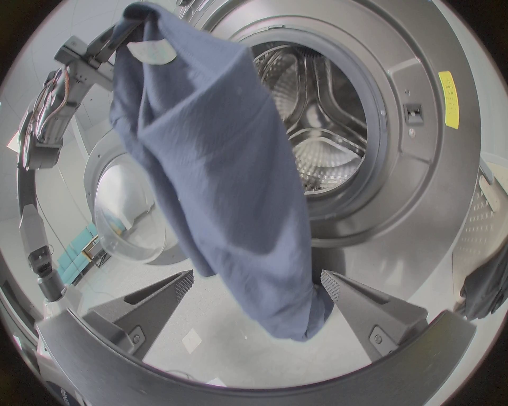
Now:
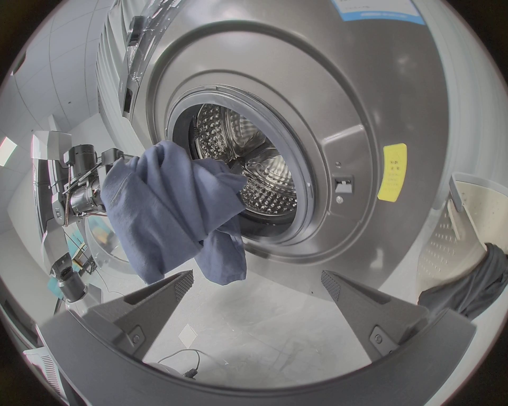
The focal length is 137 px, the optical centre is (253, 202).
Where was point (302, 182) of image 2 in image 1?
[376, 112]
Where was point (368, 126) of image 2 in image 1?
moved
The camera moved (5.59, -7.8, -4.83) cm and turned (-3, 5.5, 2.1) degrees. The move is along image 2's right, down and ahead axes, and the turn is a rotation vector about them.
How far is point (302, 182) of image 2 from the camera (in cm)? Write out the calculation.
Same point in image 1: (376, 112)
Lens distortion: too large to triangulate
Depth by eye ≈ 14.8 cm
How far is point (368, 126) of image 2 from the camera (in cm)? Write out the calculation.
Same point in image 1: it moved, so can't triangulate
Depth by eye ≈ 7.8 cm
